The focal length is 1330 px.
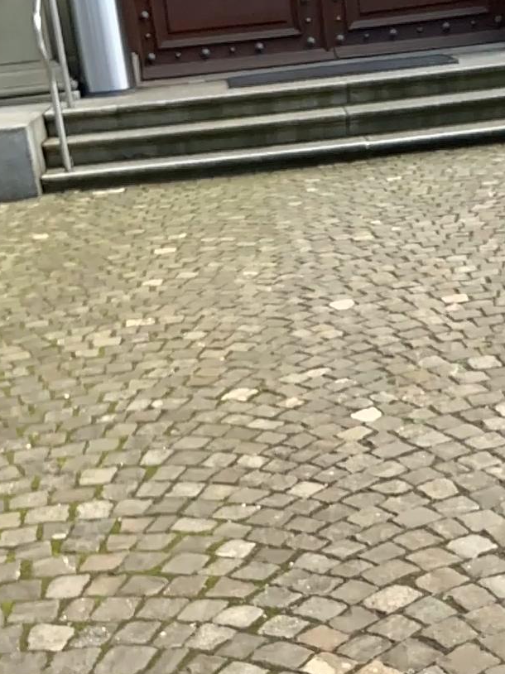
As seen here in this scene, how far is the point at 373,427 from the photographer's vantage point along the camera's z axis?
3520 mm

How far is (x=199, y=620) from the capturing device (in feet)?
8.61

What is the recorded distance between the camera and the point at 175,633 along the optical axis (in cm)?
259

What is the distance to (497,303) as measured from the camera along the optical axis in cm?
452

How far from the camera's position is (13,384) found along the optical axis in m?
4.33

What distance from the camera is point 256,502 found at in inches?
124

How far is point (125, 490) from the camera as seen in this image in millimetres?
3332

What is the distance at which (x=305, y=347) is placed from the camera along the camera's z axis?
169 inches
